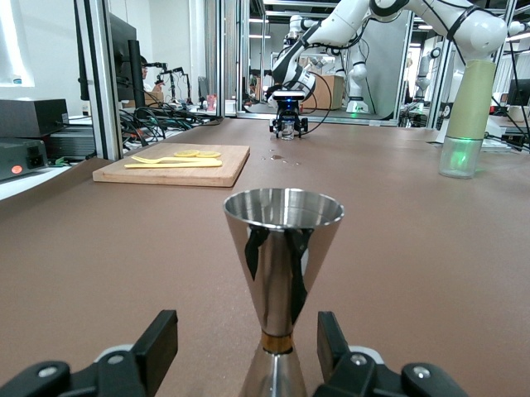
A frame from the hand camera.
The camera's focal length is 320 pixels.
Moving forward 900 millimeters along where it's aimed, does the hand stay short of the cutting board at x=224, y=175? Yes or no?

no

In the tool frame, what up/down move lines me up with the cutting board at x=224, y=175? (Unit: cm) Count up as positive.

7.3

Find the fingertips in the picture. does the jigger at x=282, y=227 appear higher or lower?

higher

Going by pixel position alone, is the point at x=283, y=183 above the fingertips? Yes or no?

yes

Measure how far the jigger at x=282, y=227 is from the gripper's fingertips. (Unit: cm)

8.0

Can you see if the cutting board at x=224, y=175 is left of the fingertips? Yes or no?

yes

